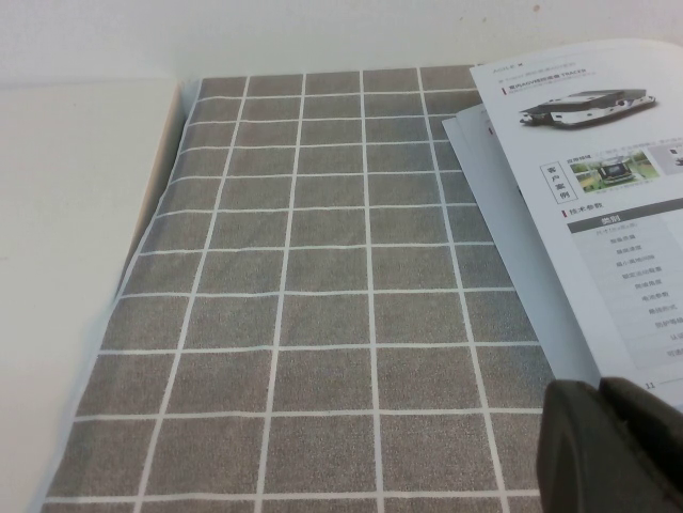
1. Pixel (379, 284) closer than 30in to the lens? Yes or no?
Yes.
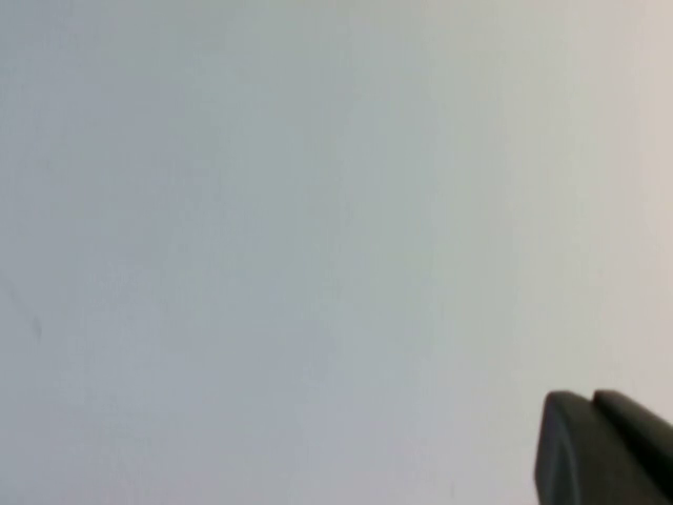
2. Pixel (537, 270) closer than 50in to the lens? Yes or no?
Yes.
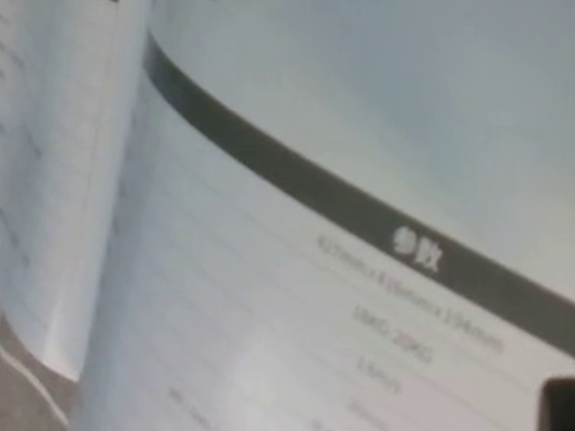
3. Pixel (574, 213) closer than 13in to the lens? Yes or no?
Yes.
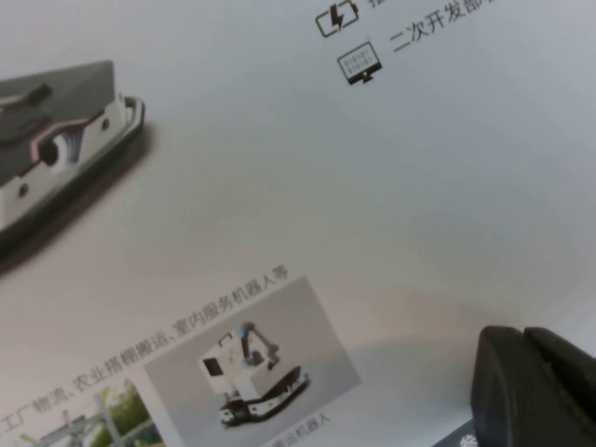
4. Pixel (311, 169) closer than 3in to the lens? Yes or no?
No.
